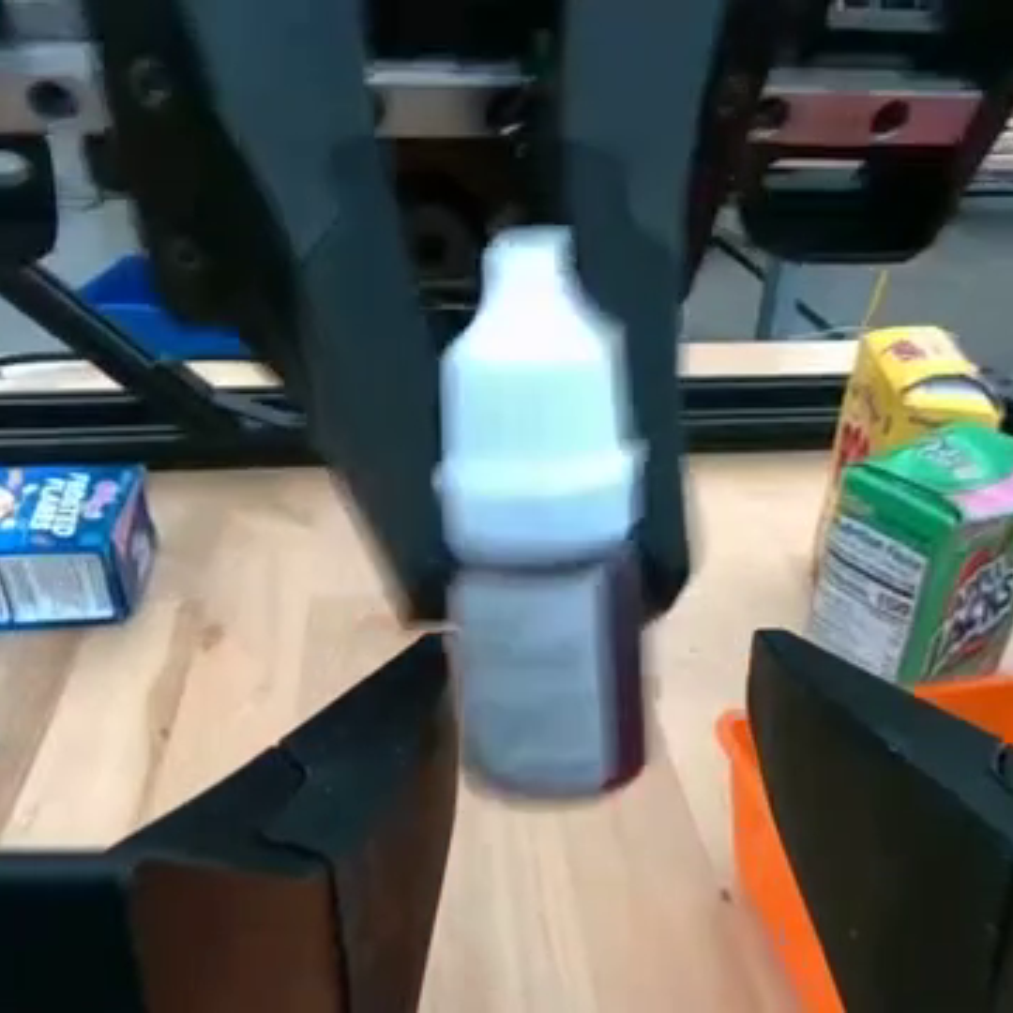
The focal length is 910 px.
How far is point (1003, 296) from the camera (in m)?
3.30
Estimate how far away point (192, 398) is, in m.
0.50
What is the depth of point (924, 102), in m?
0.14
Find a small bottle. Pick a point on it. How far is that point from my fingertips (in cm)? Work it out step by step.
Where the fingertips would meet: pixel (601, 666), depth ≈ 10.9 cm
Small bottle: pixel (538, 536), depth ≈ 7.7 cm
Forward = object depth - fingertip depth = 7.7 - 10.9 = -3.2 cm
Right of the fingertips ≈ -0.8 cm
Down from the fingertips ≈ -1.6 cm
Straight-line distance = √(forward² + right² + down²) = √((-3.2)² + (-0.8)² + (-1.6)²) = 3.7 cm
